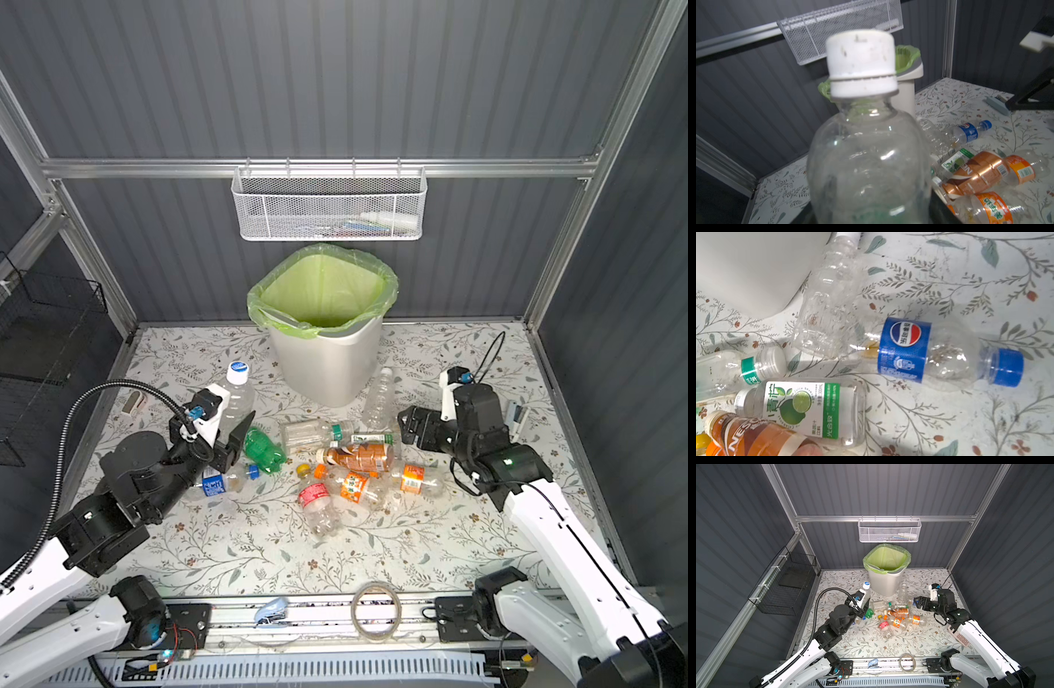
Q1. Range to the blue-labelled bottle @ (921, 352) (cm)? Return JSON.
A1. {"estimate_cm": 24.0}

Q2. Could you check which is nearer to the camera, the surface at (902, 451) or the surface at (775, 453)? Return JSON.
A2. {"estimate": "surface at (775, 453)"}

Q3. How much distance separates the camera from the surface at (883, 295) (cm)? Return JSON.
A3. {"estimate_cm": 32.5}

